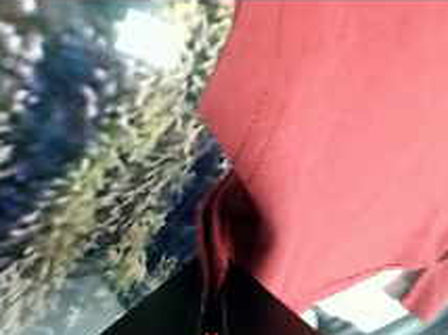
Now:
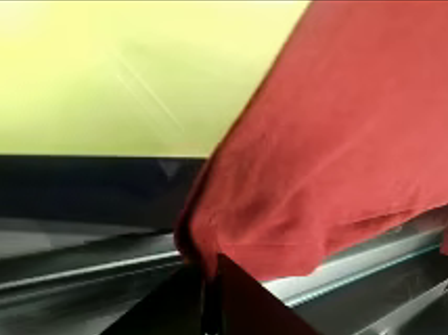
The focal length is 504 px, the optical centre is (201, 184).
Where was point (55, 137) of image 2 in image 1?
out of view
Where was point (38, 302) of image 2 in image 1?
on the gripper
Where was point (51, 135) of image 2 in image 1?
out of view
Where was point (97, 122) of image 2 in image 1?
out of view
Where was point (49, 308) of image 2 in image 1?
on the gripper
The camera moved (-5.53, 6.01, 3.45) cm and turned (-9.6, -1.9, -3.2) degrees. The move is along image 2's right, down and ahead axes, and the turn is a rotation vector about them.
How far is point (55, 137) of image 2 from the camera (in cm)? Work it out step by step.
Same point in image 1: out of view, so can't triangulate
Depth by eye ≈ 11.2 cm
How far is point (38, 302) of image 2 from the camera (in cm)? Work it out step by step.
Same point in image 1: it moves with the camera, so can't triangulate
Depth by eye ≈ 11.4 cm
